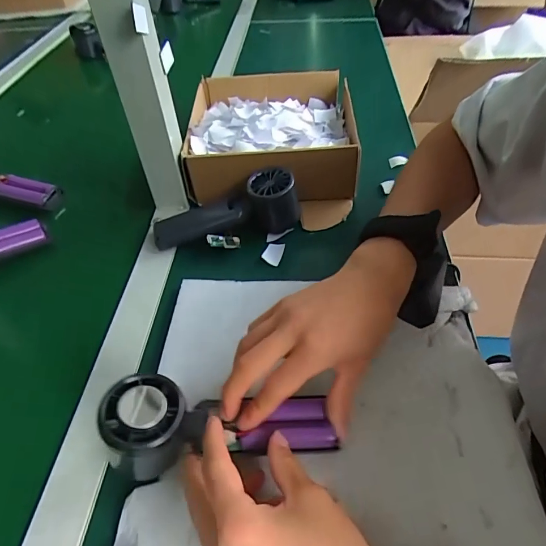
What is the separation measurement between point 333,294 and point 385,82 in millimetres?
1118

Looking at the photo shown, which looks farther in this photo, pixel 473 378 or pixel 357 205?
pixel 357 205

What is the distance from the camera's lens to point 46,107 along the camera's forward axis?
1.02m

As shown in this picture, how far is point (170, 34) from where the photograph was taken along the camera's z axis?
124.7 centimetres

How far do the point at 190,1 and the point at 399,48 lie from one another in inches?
22.94

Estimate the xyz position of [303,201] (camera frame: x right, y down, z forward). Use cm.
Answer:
(3.7, -8.6, 49.8)

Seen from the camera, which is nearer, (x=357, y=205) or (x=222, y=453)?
(x=222, y=453)

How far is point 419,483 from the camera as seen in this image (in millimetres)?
288

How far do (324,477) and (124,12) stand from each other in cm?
40.0

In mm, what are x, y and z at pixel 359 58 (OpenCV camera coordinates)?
(224, -557, 1069)

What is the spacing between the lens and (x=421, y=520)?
0.27 meters

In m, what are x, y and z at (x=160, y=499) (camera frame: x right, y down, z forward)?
(-0.078, 0.156, 0.283)

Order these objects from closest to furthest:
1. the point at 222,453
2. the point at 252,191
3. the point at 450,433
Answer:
the point at 222,453 → the point at 450,433 → the point at 252,191

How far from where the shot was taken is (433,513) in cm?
27.4

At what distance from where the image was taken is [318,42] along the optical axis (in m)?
1.09

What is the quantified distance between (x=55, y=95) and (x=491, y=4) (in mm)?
1332

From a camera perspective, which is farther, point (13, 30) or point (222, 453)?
point (13, 30)

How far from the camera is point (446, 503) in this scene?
276mm

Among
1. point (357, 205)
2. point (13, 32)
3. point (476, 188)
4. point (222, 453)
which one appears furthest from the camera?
point (13, 32)

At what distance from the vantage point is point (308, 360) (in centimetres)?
27.2

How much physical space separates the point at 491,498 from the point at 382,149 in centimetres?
128.7

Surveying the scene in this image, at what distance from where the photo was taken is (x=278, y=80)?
0.60 m

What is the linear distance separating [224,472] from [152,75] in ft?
1.16
